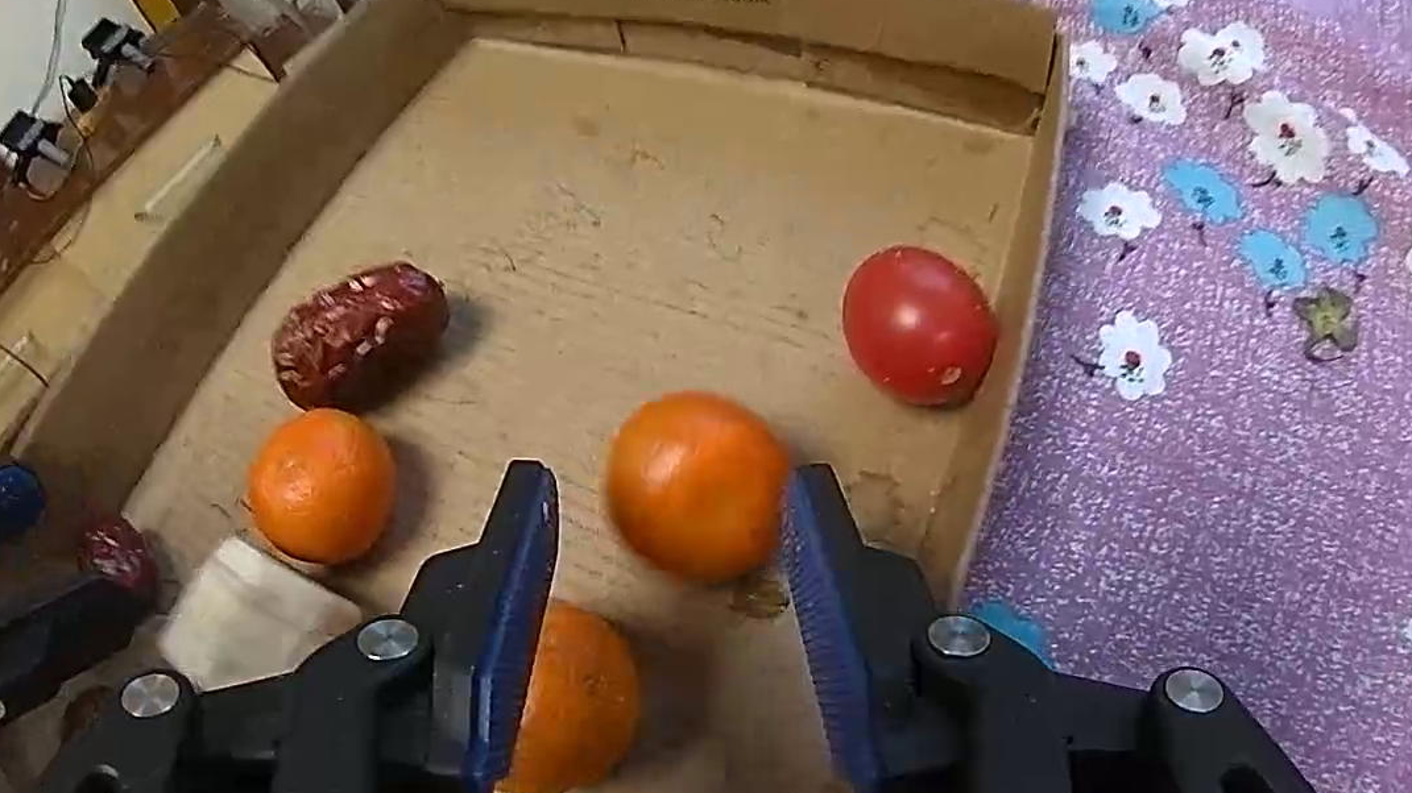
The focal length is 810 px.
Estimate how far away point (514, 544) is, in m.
0.097
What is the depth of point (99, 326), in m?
0.182
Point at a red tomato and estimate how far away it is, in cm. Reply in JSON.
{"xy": [922, 335], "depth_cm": 14.4}
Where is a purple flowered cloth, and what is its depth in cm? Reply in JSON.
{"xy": [1354, 287], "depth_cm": 14.4}
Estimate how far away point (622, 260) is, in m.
0.198
